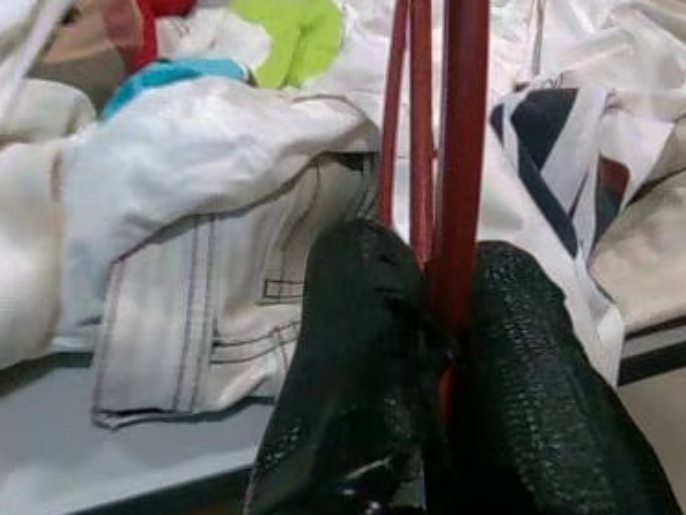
The spot at (626, 159) or the spot at (530, 296), which one's closer?
(a) the spot at (530, 296)
(b) the spot at (626, 159)
a
The spot at (360, 117) or the spot at (122, 54), which one's closer?
(a) the spot at (122, 54)
(b) the spot at (360, 117)
b
470 mm: is the spot at (43, 242) farther than that from the camera?
(a) No
(b) Yes
a
What's the z-distance of the spot at (130, 146) from the camera?
(a) 393 mm
(b) 267 mm
(c) 123 mm
(d) 182 mm
b
What's the camera depth reading for the spot at (6, 261)?
(a) 465 mm
(b) 271 mm
b
